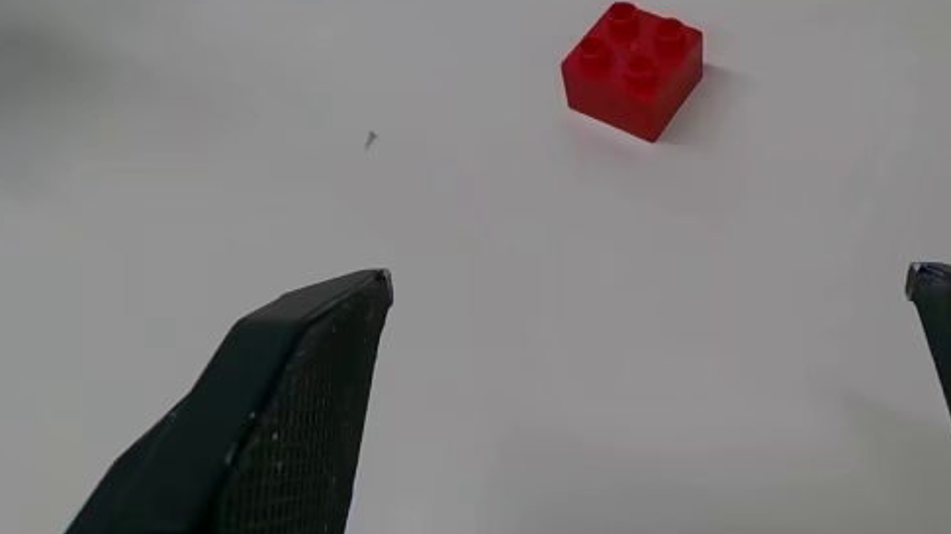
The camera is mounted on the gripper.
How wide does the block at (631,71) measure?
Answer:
Roughly 0.037 m
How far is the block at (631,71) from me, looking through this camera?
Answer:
Roughly 0.218 m
